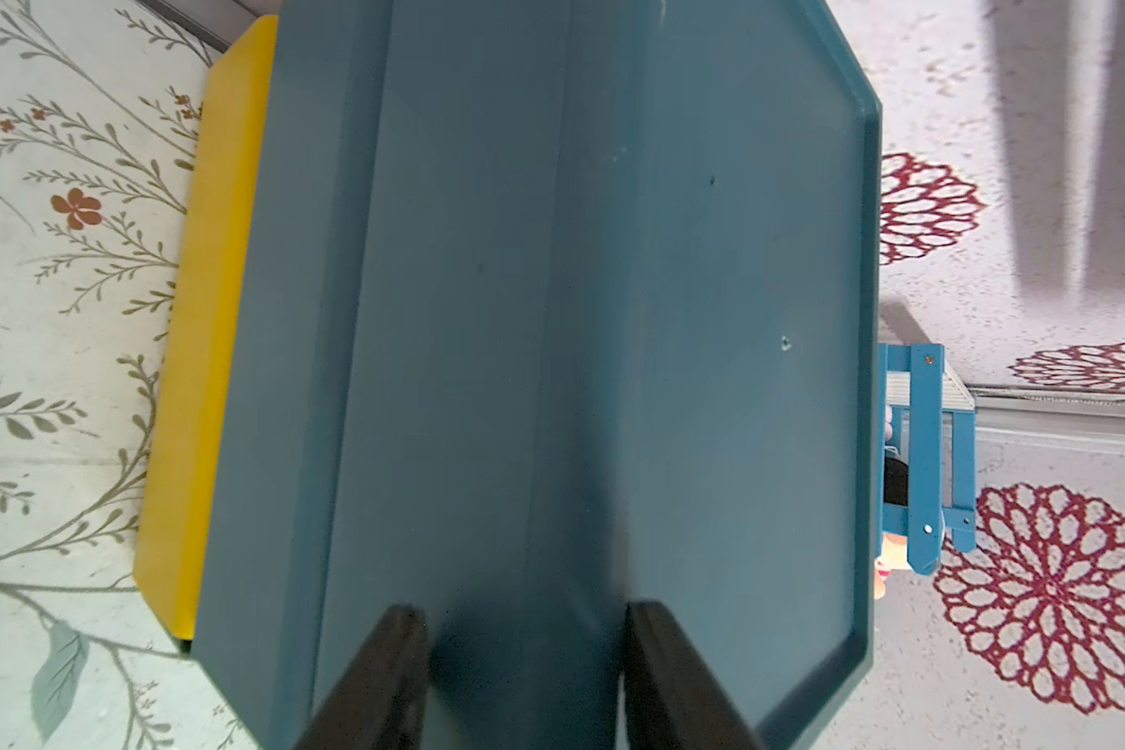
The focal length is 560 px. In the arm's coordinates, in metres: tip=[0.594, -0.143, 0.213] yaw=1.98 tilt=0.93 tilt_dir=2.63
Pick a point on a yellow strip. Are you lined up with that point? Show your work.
Yellow strip: at (175, 524)
Where the gripper would land if lowered straight down: (184, 458)
Gap right in the image ≈ -0.017 m
Gap up in the image ≈ -0.010 m
Image right, in the arm's axes = (cos(yaw), sin(yaw)) = (cos(1.98), sin(1.98)) = (-0.398, 0.917)
Image up, in the arm's axes = (-sin(yaw), cos(yaw)) = (-0.917, -0.398)
Move = gap right · image right + gap up · image up = -0.017 · (-0.398, 0.917) + (-0.010) · (-0.917, -0.398) = (0.016, -0.012) m
Goal = tip + move = (0.594, -0.143) + (0.016, -0.012) = (0.610, -0.155) m
Distance to move = √(0.016² + (-0.012)²) = 0.02000 m
Lined up (within 0.02 m)? 0.02000 ≥ 0.02, so no
